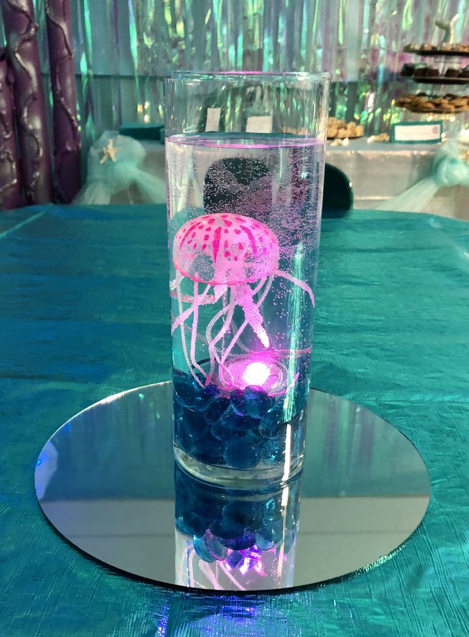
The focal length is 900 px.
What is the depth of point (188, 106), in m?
0.55
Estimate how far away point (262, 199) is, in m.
0.53
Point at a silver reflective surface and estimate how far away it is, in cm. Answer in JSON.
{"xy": [139, 497], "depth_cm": 56.4}
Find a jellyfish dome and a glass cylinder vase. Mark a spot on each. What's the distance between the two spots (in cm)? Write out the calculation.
Jellyfish dome: pixel (225, 250), depth ≈ 53.3 cm
Glass cylinder vase: pixel (244, 266), depth ≈ 53.9 cm
Difference in the image plane ≈ 1.5 cm
Depth difference = 53.9 − 53.3 = 0.6 cm
Straight-line distance = √(difference in the image plane² + depth difference²) = √(1.5² + 0.6²) = 1.6 cm
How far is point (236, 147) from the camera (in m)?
0.53
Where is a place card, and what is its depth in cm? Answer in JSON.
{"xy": [417, 132], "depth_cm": 234.2}
